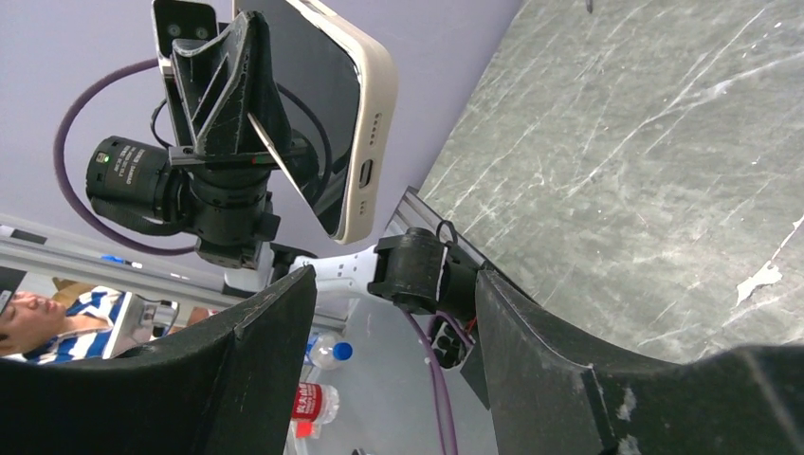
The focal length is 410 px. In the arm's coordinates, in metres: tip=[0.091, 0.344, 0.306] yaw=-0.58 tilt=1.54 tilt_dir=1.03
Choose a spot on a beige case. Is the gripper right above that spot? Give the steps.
Beige case: pixel (370, 56)
Going straight down, the gripper lands at: (746, 398)
Offset right in the picture ≈ 0.052 m (as if seen from straight overhead; perspective puts the point's pixel left of the landing spot)
Offset up in the picture ≈ 0.033 m
Picture right, in the arm's axes = (cos(yaw), sin(yaw)) = (cos(-0.58), sin(-0.58)) = (0.836, -0.548)
Picture up, in the arm's axes = (-sin(yaw), cos(yaw)) = (0.548, 0.836)
Move = offset right · picture right + offset up · picture up = 0.052 · (0.836, -0.548) + 0.033 · (0.548, 0.836) = (0.062, -0.001) m
New position = tip + move = (0.091, 0.344) + (0.062, -0.001) = (0.153, 0.343) m
Distance to move = √(0.062² + (-0.001)²) = 0.062 m
Lined up (within 0.02 m)? 0.062 ≥ 0.02, so no
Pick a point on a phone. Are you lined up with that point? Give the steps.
Phone: pixel (333, 65)
Going straight down, the gripper lands at: (746, 398)
Offset right in the picture ≈ 0.038 m (as if seen from straight overhead; perspective puts the point's pixel left of the landing spot)
Offset up in the picture ≈ 0.043 m
Picture right, in the arm's axes = (cos(yaw), sin(yaw)) = (cos(-0.58), sin(-0.58)) = (0.836, -0.548)
Picture up, in the arm's axes = (-sin(yaw), cos(yaw)) = (0.548, 0.836)
Move = offset right · picture right + offset up · picture up = 0.038 · (0.836, -0.548) + 0.043 · (0.548, 0.836) = (0.055, 0.015) m
New position = tip + move = (0.091, 0.344) + (0.055, 0.015) = (0.146, 0.359) m
Distance to move = √(0.055² + 0.015²) = 0.057 m
Lined up (within 0.02 m)? 0.057 ≥ 0.02, so no
